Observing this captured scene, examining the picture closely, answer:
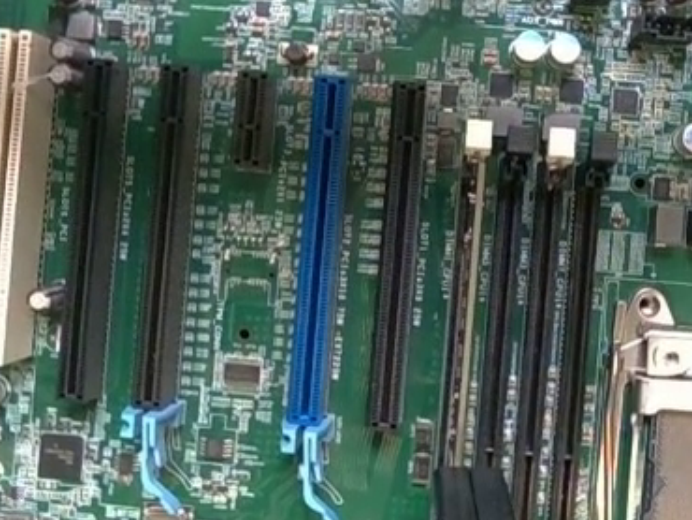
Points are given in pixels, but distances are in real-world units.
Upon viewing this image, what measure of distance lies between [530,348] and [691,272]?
0.05m

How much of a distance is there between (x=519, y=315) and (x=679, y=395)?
46 mm

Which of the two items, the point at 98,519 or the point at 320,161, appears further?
the point at 98,519

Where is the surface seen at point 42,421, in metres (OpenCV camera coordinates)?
(-0.082, 0.044, 0.212)

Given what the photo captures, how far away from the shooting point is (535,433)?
0.637 ft

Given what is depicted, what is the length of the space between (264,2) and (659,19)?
0.10 m

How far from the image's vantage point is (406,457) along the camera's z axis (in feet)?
0.66

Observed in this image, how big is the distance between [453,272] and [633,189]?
0.174 ft

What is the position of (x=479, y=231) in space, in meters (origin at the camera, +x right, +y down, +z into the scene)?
(0.036, -0.008, 0.193)

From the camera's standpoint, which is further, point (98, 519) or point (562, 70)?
point (98, 519)

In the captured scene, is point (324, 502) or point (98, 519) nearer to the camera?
point (324, 502)

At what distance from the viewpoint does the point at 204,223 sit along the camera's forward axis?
8.06 inches

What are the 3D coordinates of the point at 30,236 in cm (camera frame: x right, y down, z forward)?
(-8.3, -0.6, 20.2)

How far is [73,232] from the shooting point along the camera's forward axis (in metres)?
0.20

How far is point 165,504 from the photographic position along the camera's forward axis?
191mm

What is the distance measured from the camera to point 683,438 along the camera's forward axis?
0.19 meters

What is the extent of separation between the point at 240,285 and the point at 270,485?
2.15 inches

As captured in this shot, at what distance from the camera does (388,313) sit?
0.19 metres

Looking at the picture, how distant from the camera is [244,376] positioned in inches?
8.07

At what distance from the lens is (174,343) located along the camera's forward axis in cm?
20.4

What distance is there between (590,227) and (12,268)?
150 millimetres
